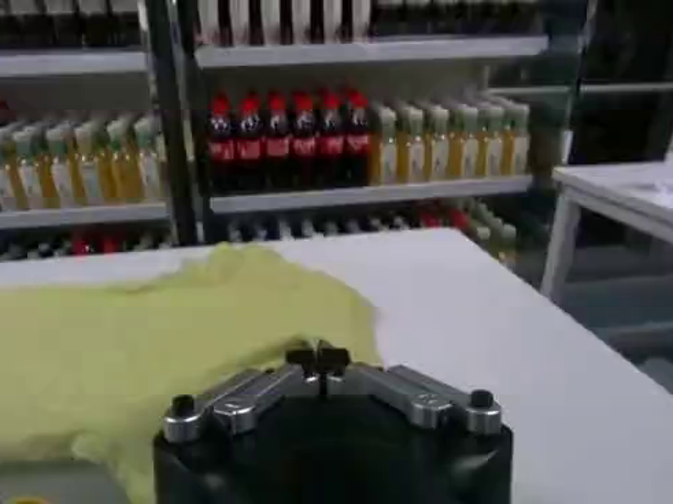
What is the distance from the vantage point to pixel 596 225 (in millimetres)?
2326

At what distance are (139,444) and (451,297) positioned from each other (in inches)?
14.96

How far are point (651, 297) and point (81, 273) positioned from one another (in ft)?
7.210

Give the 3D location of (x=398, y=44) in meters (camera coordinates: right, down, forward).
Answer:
(0.148, -0.506, 1.126)

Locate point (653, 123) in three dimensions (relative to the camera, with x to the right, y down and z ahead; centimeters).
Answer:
(142.8, -57.8, 214.4)

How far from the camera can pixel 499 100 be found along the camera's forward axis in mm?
1308

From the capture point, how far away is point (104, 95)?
1.325m

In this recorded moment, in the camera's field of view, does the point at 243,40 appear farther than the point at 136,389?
Yes

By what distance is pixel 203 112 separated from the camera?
1.108 meters

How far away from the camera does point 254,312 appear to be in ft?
1.717

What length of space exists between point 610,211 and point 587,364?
0.702 m

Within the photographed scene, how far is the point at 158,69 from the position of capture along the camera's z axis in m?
0.966

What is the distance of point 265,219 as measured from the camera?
1410 millimetres

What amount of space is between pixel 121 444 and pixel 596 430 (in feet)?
1.197

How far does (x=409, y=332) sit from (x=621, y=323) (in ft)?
5.519

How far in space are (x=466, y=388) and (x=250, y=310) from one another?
0.255 m

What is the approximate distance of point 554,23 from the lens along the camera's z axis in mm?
1192

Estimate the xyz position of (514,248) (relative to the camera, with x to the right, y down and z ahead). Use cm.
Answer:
(53.0, -0.9, 139.3)

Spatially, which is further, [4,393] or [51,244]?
[51,244]

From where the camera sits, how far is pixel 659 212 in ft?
2.876

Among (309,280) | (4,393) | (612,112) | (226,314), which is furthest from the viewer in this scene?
(612,112)

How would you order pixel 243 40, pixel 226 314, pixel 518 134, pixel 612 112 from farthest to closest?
1. pixel 612 112
2. pixel 518 134
3. pixel 243 40
4. pixel 226 314
